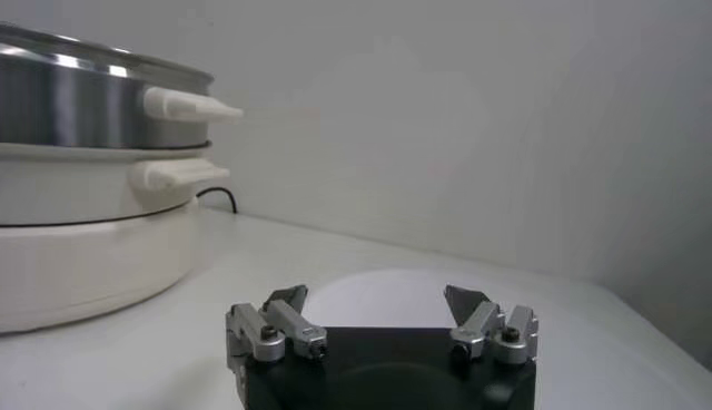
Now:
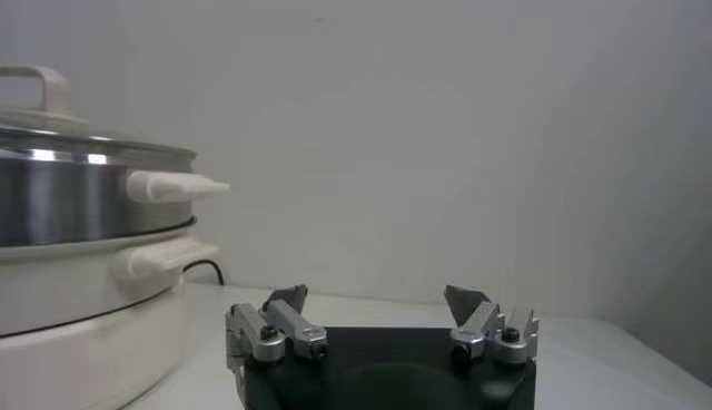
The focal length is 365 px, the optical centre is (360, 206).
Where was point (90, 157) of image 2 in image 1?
[111, 69]
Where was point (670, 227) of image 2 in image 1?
[686, 202]
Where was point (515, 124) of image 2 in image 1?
[542, 78]
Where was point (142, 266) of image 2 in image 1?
[158, 179]
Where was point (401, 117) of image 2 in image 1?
[424, 61]
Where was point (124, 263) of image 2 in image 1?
[140, 174]
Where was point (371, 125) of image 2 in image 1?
[392, 67]
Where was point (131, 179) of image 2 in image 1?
[148, 95]
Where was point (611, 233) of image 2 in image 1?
[623, 201]
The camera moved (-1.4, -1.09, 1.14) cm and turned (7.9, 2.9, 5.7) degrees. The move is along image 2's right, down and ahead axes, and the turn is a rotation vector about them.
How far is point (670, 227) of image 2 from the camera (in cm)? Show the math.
Same point in image 1: (686, 202)
Lens distortion: small
Corrected for the turn = (686, 202) rotated by (-7.9, -2.9, -5.7) degrees = (655, 221)
Disparity in x = 655 - 670 = -15 px
Pixels from centre = 655 - 360 = 295 px
Depth = (focal length · move right - pixels from centre · move ahead) / disparity = (365 · (-1.4) - 295 · 1.14) / (-15) = (-511 - 336.3) / (-15) = -847.3 / (-15) = 56.5 cm
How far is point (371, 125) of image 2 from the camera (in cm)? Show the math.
Same point in image 1: (392, 67)
Lens distortion: small
Corrected for the turn = (392, 67) rotated by (-7.9, -2.9, -5.7) degrees = (362, 121)
Disparity in x = 362 - 371 = -9 px, too small to triangulate
Depth ≈ 60.1 cm
